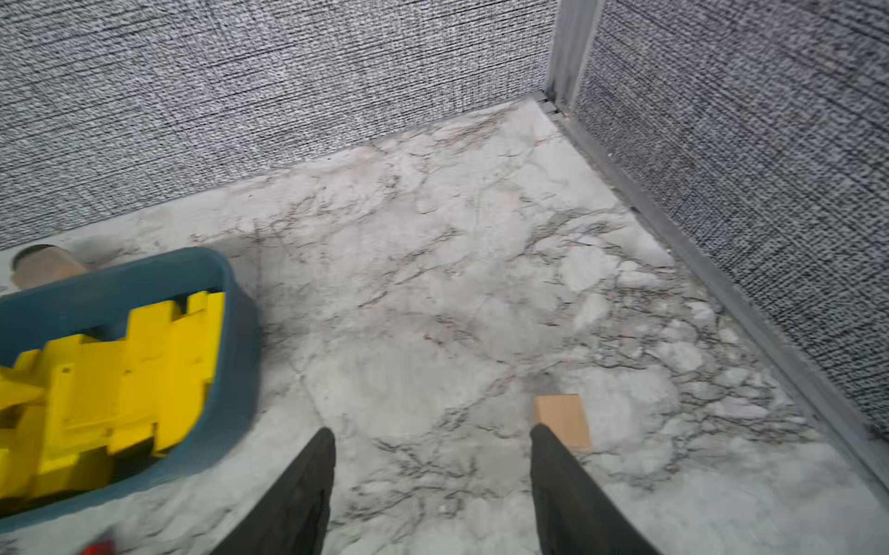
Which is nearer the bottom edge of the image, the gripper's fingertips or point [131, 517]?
Point [131, 517].
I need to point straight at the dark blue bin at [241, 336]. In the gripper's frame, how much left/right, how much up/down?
Left 15 cm / down 7 cm.
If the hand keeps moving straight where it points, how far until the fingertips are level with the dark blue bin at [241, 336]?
Approx. 13 cm.
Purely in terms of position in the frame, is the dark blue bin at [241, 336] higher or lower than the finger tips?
Higher.
